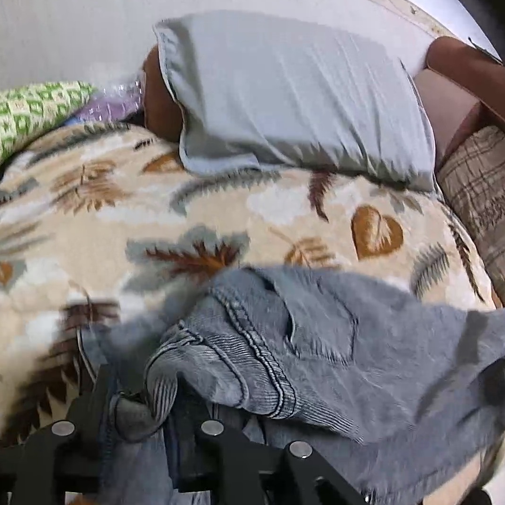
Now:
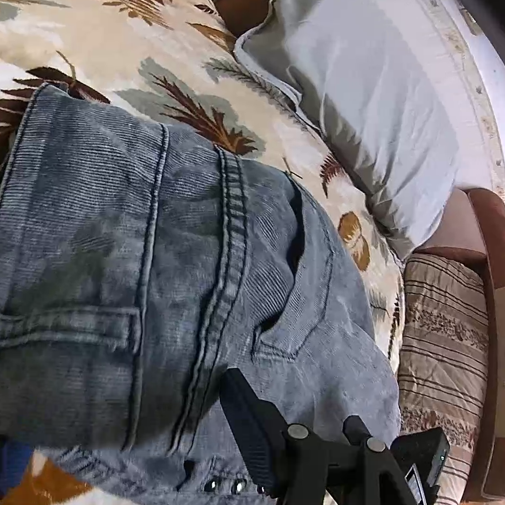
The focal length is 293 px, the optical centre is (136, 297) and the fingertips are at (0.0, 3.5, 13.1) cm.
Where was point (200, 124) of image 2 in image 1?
[189, 266]
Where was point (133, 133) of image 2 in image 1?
[144, 334]
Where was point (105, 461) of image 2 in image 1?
out of view
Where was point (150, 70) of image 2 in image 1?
[135, 252]
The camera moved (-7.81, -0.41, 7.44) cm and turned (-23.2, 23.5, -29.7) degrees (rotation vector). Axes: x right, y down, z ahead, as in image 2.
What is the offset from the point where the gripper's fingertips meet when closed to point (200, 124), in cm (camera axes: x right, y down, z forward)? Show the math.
In image 1: (189, 266)
Lens distortion: too large to triangulate
Estimated depth: about 21.8 cm
Right of the camera: about 5.5 cm
Down from the camera: about -15.0 cm
Offset = (right, down, depth) - fingertips = (5.5, -15.0, 21.8) - (0.0, 3.5, 13.1) = (5.5, -18.5, 8.7) cm
If I closed now, would that point be between the fingertips? no
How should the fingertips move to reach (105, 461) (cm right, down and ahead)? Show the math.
In image 1: out of view, so can't triangulate
Estimated depth: about 12.7 cm
Right of the camera: about -1.5 cm
Down from the camera: about 8.1 cm
Offset = (right, down, depth) - fingertips = (-1.5, 8.1, 12.7) - (0.0, 3.5, 13.1) = (-1.5, 4.6, -0.4) cm
If I closed now, would that point be between the fingertips? no
